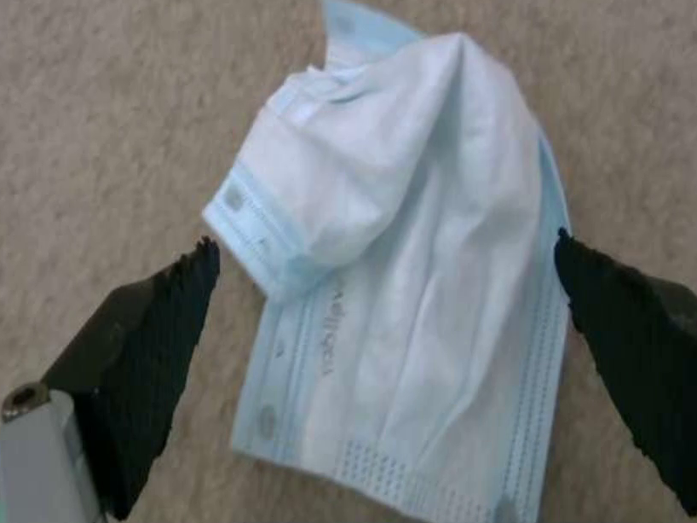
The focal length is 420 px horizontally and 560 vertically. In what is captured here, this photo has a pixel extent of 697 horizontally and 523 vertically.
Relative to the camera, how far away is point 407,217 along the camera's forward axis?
4.54 inches

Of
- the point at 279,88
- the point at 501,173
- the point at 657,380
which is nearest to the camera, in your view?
the point at 657,380

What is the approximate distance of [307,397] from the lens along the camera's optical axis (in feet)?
0.39

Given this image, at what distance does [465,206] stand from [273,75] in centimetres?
7.5

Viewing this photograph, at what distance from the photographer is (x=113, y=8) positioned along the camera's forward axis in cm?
16.1

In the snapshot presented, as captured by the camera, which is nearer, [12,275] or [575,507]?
[575,507]

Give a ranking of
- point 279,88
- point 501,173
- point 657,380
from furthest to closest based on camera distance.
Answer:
point 279,88, point 501,173, point 657,380

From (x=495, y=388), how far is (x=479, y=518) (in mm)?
26

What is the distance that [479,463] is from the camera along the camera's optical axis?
0.11 metres

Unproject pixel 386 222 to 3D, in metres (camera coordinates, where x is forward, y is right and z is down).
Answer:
(0.113, 0.011, -0.008)

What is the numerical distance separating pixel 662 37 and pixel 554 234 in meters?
0.06

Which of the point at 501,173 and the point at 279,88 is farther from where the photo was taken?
the point at 279,88

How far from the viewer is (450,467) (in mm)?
108

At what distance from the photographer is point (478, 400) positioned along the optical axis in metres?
0.11

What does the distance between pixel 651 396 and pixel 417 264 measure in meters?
0.06

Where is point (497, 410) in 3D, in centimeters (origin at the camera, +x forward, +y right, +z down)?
(10.9, 4.0, 3.0)

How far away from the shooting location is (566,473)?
0.11 meters

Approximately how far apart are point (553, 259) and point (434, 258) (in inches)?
1.41

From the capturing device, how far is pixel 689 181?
0.377 ft

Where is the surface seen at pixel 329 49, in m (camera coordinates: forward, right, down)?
(0.140, -0.006, -0.054)

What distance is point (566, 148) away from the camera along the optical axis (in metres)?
0.12

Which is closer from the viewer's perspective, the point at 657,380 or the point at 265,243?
the point at 657,380

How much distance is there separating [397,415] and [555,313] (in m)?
0.05
